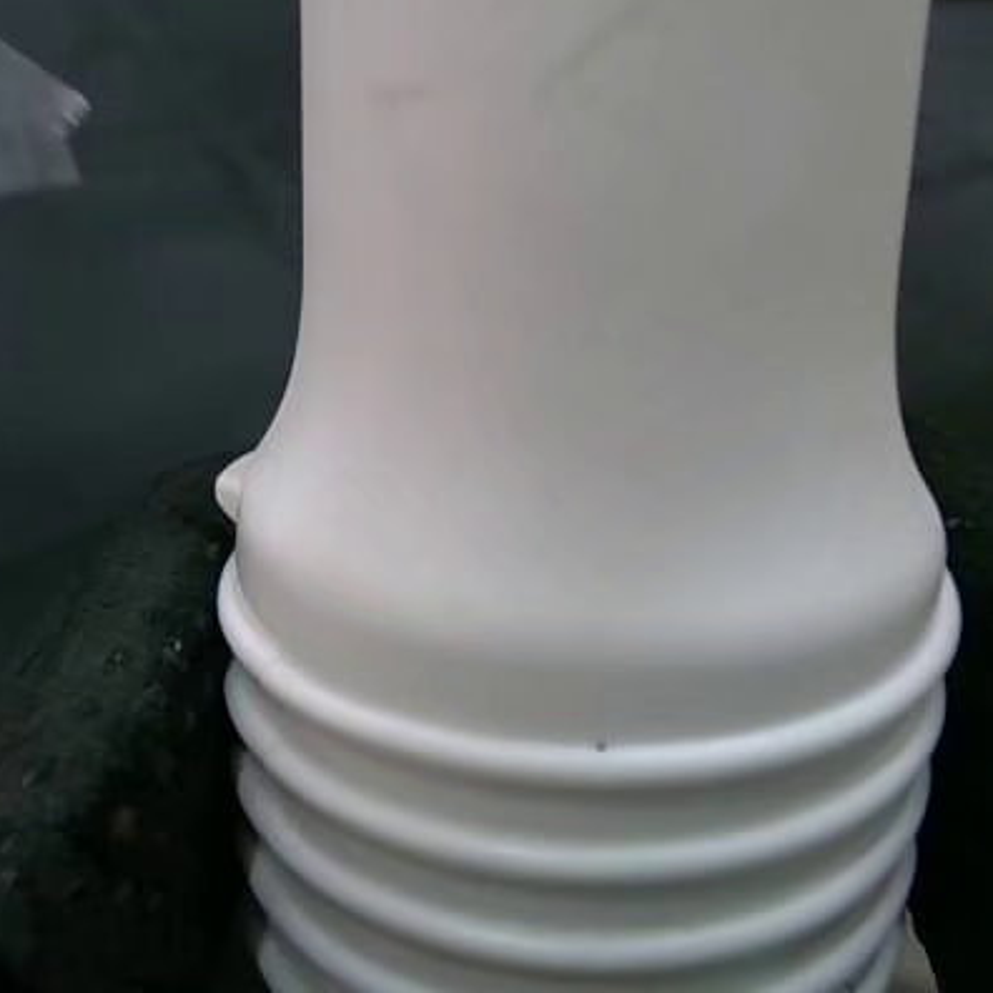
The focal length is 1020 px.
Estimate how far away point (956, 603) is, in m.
0.07
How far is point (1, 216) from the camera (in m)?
0.18
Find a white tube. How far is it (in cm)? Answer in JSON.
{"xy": [590, 603], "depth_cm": 5.5}
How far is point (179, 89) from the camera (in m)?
0.22
